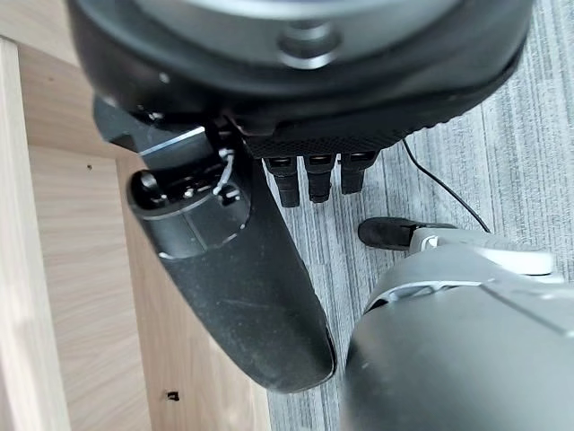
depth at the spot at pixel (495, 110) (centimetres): 51.1
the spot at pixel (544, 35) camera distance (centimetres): 47.3
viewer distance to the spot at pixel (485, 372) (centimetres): 7.3
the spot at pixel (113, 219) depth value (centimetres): 67.8
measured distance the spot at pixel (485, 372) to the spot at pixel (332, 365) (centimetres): 6.0
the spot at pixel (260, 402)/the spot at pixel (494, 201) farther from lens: spot at pixel (260, 402)
